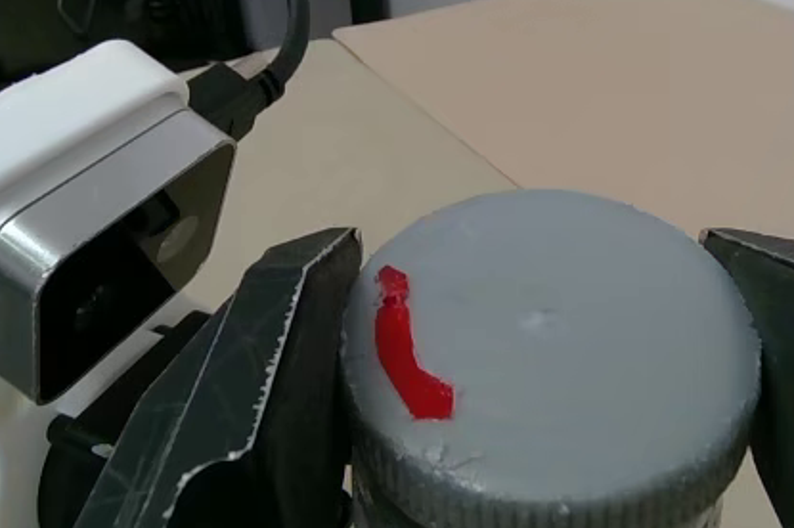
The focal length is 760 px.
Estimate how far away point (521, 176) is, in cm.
47.4
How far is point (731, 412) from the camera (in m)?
0.07
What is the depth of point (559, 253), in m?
0.09
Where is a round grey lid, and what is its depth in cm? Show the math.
Position in the image: (590, 339)
Edge pixels: (345, 375), (758, 375)
Apparent span = 758 − 345 = 413 px
True span ≈ 4.3 cm
Depth = focal length × true span / apparent span = 760 × 4.3 / 413 = 7.9 cm
